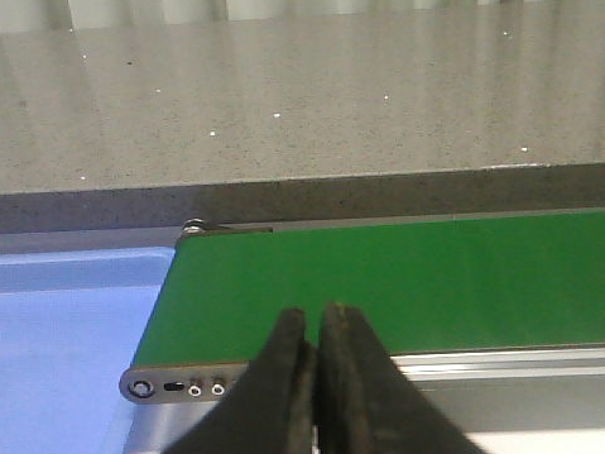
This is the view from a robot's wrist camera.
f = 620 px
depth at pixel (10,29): 1121 mm
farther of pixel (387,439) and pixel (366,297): Pixel (366,297)
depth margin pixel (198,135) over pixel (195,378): 257 mm
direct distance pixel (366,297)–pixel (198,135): 299 mm
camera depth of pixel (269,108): 695 mm
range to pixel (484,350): 372 mm
